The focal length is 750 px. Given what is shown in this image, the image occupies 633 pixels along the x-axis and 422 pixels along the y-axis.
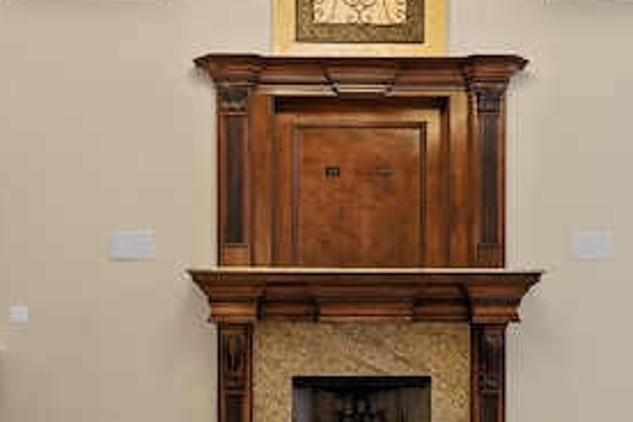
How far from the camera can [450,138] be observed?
17.0 feet

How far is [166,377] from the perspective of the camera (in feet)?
16.5

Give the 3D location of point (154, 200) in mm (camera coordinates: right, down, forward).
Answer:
(-1100, -57, 5125)

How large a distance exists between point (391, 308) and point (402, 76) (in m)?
1.58

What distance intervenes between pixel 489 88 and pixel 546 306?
154cm

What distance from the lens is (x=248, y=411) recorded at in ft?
16.0

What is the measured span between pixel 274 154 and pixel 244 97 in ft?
1.42

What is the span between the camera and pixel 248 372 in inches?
193

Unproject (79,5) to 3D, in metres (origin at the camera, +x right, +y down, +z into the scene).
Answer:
(-1.62, -1.38, 5.24)

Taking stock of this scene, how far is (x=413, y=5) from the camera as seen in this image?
18.4 feet

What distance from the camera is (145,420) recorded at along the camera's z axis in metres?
4.98

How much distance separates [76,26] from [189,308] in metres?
2.07

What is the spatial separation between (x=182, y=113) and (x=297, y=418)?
2.23 metres

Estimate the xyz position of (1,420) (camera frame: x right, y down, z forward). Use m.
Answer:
(-2.13, 1.43, 4.97)

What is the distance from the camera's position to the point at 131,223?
5109mm

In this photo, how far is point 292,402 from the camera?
503cm

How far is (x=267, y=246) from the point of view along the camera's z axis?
16.7ft

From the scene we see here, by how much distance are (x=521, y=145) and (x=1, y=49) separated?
3.62 metres
